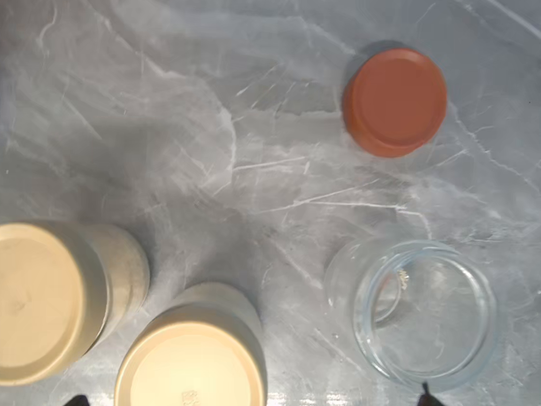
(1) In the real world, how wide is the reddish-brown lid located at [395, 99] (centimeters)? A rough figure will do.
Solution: roughly 8 cm
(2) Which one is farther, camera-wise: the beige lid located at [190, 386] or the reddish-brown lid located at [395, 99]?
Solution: the reddish-brown lid
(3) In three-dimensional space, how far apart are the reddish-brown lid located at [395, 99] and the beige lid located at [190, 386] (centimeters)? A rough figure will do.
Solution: roughly 26 cm
